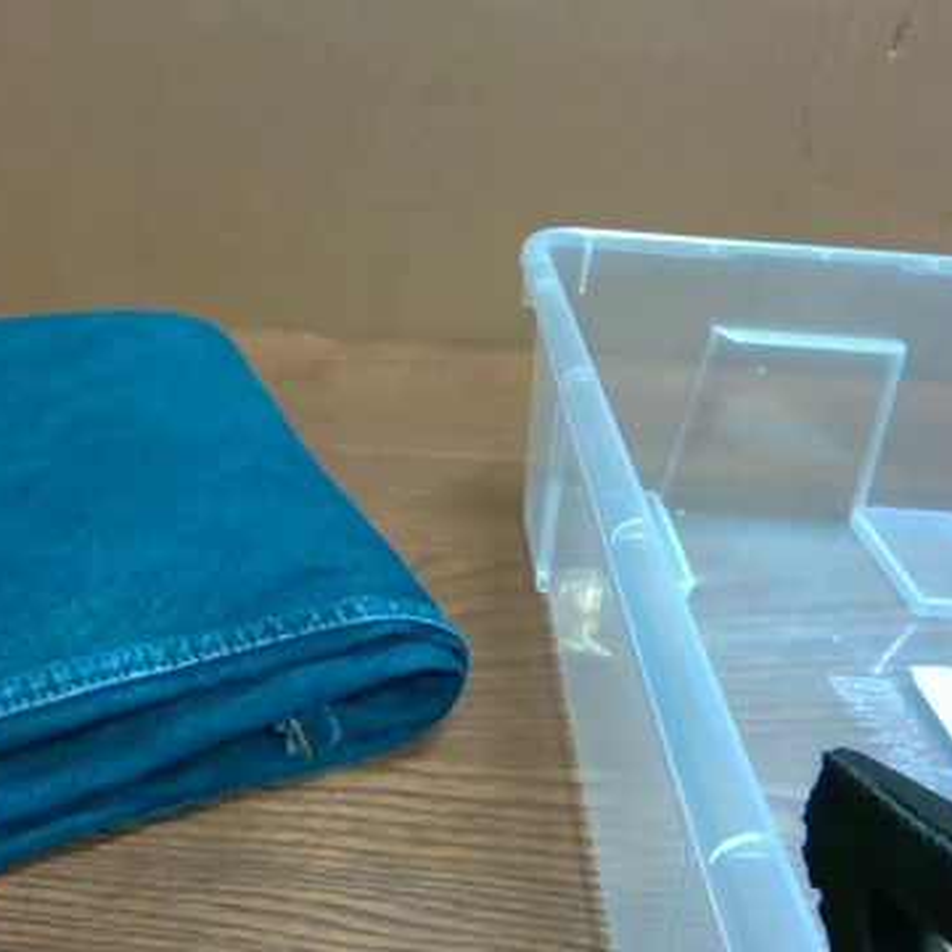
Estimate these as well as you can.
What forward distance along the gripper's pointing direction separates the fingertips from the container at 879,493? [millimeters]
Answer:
About 315 mm, forward only.
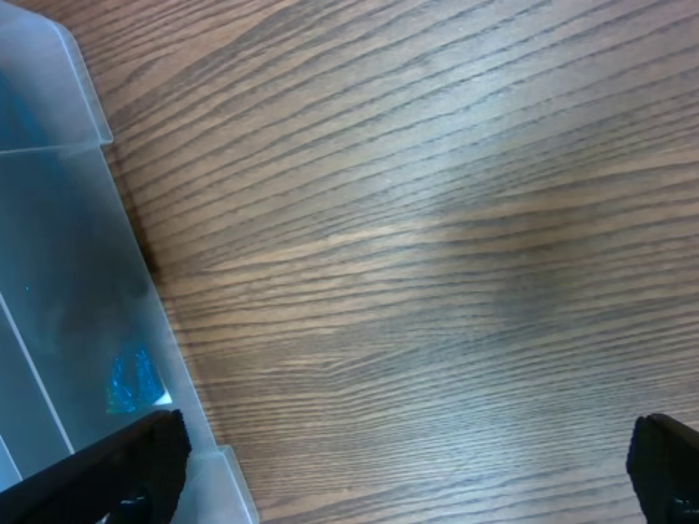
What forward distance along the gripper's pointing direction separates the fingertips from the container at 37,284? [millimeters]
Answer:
About 133 mm, forward only.
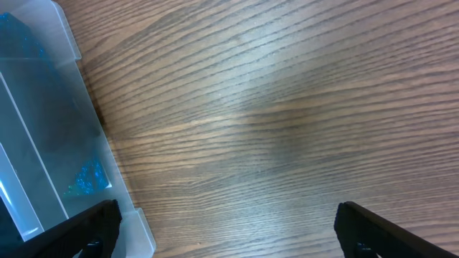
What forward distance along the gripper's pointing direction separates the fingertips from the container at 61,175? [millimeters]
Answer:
About 115 mm, forward only.
